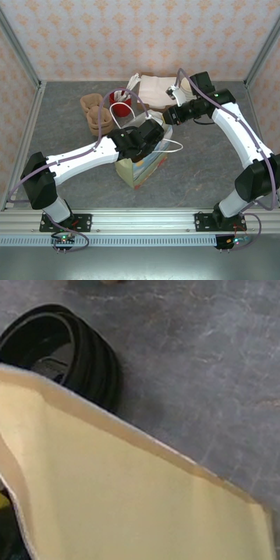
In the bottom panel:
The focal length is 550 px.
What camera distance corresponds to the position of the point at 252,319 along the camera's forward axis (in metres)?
0.36

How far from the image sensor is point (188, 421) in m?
0.36

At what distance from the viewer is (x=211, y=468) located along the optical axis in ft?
1.13

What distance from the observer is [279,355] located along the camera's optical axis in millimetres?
346

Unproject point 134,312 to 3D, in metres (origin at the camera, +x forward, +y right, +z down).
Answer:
(0.397, -0.005, -0.077)

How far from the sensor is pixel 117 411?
1.252 ft

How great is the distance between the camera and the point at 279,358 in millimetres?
345

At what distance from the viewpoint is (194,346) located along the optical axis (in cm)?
37.1

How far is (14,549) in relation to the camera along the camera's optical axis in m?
0.18

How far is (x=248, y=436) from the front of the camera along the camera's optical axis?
34.0cm

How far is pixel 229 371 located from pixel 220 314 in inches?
1.62

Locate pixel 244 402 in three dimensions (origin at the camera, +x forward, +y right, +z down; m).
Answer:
(0.347, 0.065, -0.011)

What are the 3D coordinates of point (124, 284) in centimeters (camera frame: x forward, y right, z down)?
(40.6, -1.2, -9.9)
